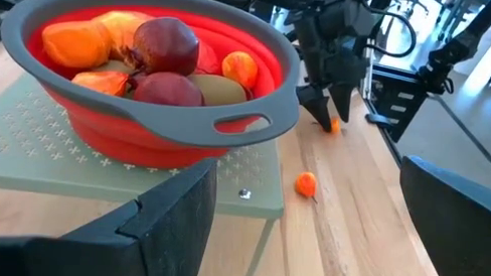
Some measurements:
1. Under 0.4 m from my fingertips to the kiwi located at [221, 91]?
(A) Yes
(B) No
(A) Yes
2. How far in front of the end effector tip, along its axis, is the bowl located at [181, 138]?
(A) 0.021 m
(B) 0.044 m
(B) 0.044 m
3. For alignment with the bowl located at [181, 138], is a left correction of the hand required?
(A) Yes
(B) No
(A) Yes
